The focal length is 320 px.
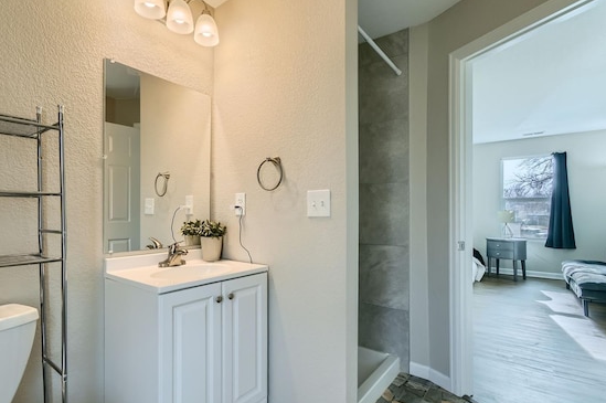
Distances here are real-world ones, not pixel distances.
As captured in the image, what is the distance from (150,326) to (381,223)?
173 centimetres

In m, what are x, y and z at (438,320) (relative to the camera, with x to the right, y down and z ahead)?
(0.90, 0.80, 2.14)

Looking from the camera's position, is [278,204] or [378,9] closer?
[278,204]

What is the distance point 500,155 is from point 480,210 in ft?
3.58

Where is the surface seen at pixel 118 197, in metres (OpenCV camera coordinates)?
(-0.95, -0.02, 1.59)

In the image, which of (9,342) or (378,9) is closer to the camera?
(9,342)

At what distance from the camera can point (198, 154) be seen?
6.43 feet

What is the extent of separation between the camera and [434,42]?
2.20 metres

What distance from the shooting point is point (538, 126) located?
5110 mm

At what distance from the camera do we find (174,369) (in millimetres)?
1257

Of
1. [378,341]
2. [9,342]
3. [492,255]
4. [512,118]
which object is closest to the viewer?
[9,342]

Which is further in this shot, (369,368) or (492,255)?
(492,255)

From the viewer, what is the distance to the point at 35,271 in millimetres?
1297

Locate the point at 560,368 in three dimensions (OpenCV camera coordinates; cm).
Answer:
(188, 122, 238)

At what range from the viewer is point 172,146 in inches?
73.6

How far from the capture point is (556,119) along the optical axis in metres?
4.74

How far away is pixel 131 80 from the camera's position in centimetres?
162

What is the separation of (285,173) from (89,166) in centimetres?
94

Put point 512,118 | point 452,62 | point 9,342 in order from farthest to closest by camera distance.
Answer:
point 512,118 > point 452,62 > point 9,342

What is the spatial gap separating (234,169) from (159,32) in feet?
2.79

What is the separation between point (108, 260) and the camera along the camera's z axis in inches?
59.1

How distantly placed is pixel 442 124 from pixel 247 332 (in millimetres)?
1745

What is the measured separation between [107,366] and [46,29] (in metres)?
1.54
